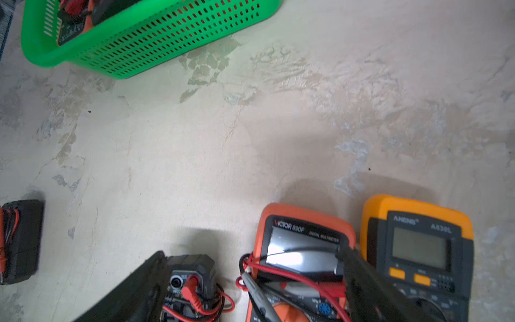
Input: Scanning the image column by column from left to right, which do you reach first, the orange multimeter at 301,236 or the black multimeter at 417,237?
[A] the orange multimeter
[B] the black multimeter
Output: A
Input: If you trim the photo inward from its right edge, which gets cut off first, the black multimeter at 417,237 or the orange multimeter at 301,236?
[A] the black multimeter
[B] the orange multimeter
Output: A
